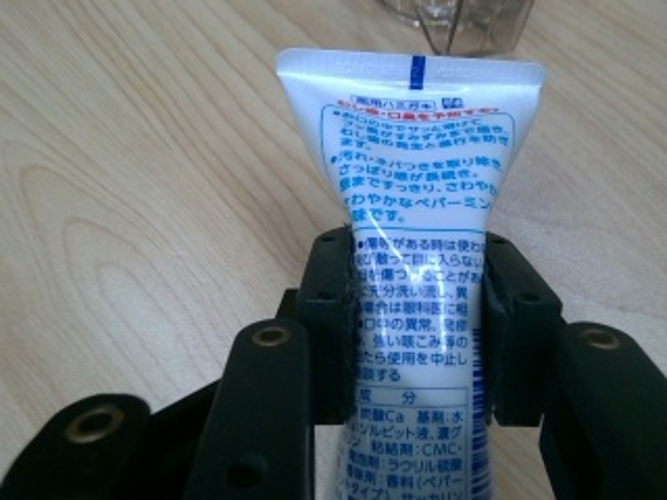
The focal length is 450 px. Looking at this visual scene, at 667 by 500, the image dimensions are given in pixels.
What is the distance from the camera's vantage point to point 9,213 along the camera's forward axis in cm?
17.3

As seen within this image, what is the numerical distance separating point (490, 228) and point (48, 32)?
0.628ft

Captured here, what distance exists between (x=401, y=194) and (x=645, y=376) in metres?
0.050

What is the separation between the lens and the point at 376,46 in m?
0.167

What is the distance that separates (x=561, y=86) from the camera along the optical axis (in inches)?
6.00

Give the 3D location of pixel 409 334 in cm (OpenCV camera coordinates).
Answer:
(1.4, 1.5, 8.2)

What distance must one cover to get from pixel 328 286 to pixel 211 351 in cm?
8.2

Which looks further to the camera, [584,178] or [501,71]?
[584,178]

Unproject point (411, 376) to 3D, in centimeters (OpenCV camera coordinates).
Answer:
(1.4, 2.3, 8.0)

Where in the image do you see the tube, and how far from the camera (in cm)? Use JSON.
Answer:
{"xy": [411, 165], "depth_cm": 9.0}

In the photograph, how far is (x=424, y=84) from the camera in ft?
0.311

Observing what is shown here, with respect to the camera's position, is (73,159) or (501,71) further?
(73,159)

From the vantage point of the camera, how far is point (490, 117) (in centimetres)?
9.2

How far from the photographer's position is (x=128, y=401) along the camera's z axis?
6.6 centimetres

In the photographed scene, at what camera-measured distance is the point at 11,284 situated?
165 millimetres

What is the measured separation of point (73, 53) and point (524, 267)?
192 mm

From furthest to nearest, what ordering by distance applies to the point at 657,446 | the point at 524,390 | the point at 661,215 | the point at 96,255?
the point at 96,255
the point at 661,215
the point at 524,390
the point at 657,446

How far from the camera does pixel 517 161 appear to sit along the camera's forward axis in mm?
148
